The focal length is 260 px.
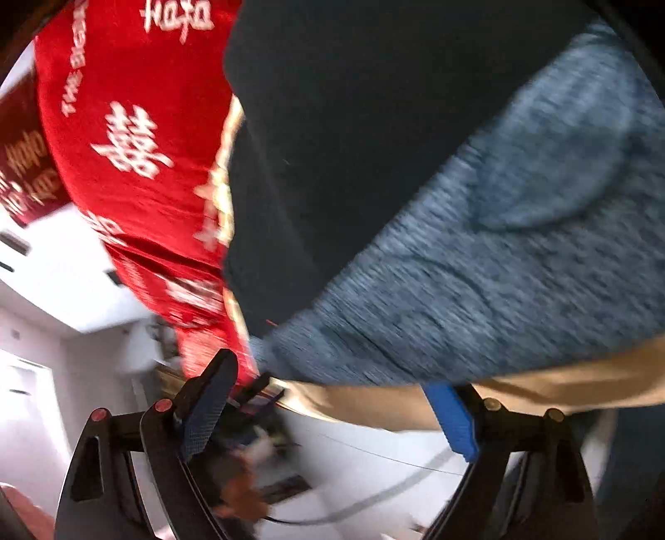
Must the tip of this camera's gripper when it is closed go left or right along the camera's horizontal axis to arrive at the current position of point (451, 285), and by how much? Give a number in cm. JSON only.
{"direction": "right", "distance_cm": 4.0}

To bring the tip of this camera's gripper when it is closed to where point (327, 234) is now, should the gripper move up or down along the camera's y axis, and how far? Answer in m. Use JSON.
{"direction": "up", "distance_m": 0.060}

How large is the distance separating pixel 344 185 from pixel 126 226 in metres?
0.818

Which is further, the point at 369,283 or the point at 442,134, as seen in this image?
the point at 369,283

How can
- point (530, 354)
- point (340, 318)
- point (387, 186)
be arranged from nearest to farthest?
1. point (530, 354)
2. point (387, 186)
3. point (340, 318)

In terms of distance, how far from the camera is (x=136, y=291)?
3.533 ft

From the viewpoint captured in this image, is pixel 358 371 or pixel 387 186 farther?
pixel 358 371

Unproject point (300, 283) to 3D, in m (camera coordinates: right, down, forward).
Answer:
(-0.018, 0.002, 0.167)

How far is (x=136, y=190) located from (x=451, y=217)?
2.333 feet

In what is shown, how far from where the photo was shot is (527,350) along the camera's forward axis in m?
0.061

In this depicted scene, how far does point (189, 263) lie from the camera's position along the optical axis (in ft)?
2.944

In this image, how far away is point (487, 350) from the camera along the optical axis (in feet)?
0.244

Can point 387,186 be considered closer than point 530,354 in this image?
No

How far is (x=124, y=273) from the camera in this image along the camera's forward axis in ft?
2.965

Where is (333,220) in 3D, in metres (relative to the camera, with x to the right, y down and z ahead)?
(0.002, -0.029, 0.119)

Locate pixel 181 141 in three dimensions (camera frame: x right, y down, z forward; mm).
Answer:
(-308, -290, 410)

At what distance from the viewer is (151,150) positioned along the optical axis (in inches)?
15.88

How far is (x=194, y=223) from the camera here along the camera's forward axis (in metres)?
0.655

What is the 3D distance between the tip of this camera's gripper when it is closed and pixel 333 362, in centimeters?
4.3

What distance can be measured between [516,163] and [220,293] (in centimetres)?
122.5

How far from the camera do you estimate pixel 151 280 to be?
98.2cm

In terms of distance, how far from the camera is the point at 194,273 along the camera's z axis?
96.0cm

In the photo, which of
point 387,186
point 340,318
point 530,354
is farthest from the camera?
point 340,318

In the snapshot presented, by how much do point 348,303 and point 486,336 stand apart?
7.1 centimetres

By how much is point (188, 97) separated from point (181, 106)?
0.025m

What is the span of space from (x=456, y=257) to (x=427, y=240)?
1.2cm

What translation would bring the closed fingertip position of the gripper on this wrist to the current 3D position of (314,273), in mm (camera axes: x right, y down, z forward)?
(-9, -41, 18)
